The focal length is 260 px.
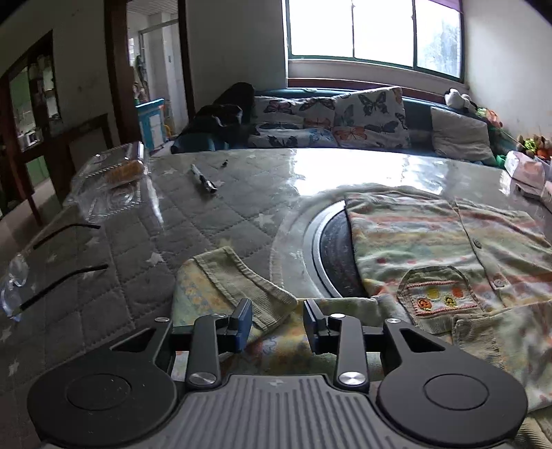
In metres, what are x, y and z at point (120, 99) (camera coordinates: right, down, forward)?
(-1.481, -1.338, 1.793)

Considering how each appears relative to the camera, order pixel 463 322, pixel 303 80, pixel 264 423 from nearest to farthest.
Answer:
pixel 264 423 → pixel 463 322 → pixel 303 80

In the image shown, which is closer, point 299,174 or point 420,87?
point 299,174

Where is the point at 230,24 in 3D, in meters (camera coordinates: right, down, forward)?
(-0.372, -1.699, 1.426)

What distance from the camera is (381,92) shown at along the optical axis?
1.532 meters

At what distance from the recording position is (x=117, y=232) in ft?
0.967

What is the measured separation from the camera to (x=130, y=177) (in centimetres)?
32.2

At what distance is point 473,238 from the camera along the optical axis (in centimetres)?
25.3

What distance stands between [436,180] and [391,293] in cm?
31.5

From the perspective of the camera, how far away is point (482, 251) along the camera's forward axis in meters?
0.232

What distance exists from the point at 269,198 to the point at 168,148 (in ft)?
10.833

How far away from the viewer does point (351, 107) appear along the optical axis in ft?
5.230

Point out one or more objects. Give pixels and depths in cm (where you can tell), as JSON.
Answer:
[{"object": "quilted table", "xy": [207, 221], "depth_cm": 30.2}, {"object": "clear plastic box", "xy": [110, 180]}, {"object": "small pastel patterned shirt", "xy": [431, 242], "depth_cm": 25.4}, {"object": "pen", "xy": [204, 181], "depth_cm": 38.0}, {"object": "round dark inset", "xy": [336, 256], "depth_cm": 24.9}]

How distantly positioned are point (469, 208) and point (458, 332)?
0.804ft

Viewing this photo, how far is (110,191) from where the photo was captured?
0.321m

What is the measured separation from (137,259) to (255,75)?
195.5 centimetres

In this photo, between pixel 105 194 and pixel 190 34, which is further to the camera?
pixel 190 34

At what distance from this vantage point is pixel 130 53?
65.84 inches
